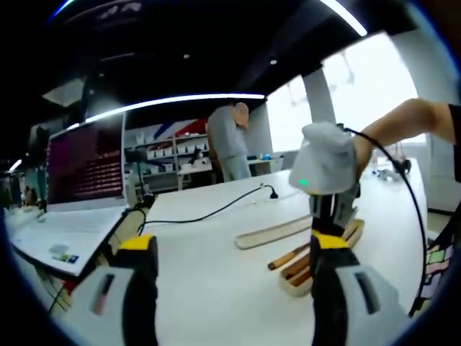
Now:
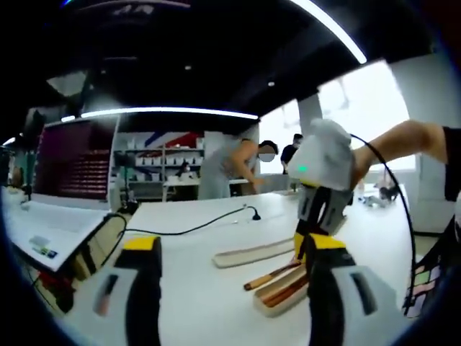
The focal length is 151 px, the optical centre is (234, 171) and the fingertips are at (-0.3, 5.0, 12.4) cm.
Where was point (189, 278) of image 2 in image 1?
[212, 262]
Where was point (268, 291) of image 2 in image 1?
[292, 270]
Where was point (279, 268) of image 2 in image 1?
[302, 244]
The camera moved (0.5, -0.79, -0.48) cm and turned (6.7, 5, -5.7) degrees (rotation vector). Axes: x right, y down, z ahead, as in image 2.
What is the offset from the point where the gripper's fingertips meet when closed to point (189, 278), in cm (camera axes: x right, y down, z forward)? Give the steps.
In image 1: (212, 262)
Lens distortion: too large to triangulate
Depth: about 22.9 cm
Right of the camera: about -8.7 cm
Down from the camera: about 20.7 cm
Offset = (right, down, depth) - fingertips = (-8.7, 20.7, 22.9) - (-0.3, 5.0, 12.4) = (-8.4, 15.7, 10.5) cm
Would closing now pinch that exact spot? no
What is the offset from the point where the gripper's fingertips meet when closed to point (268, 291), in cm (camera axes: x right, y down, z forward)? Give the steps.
In image 1: (292, 270)
Lens distortion: too large to triangulate
Depth: about 18.3 cm
Right of the camera: about 5.4 cm
Down from the camera: about 19.5 cm
Offset = (right, down, depth) - fingertips = (5.4, 19.5, 18.3) - (-0.3, 5.0, 12.4) = (5.7, 14.5, 5.9) cm
Would closing now pinch that exact spot? no
